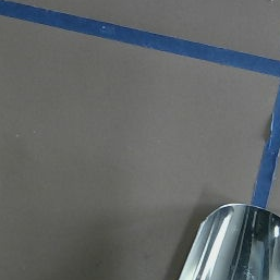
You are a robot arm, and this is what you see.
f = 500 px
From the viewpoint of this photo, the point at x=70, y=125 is 33.0 cm away.
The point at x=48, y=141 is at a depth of 33.1 cm.
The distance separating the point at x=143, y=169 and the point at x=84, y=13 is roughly 10.8 cm.
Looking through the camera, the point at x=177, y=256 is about 33.1 cm away.
